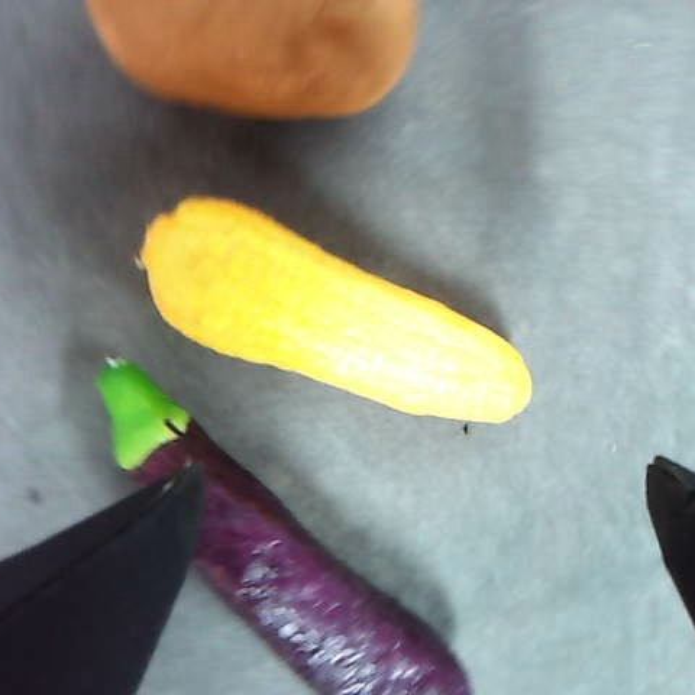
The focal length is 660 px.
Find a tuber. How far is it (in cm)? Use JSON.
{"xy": [259, 49], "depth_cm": 17.8}
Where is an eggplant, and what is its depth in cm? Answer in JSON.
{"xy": [288, 581], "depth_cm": 20.4}
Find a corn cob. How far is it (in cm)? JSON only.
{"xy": [333, 323], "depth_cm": 20.0}
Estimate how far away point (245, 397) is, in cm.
23.1
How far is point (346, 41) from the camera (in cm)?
18.6
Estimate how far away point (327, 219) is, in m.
0.236
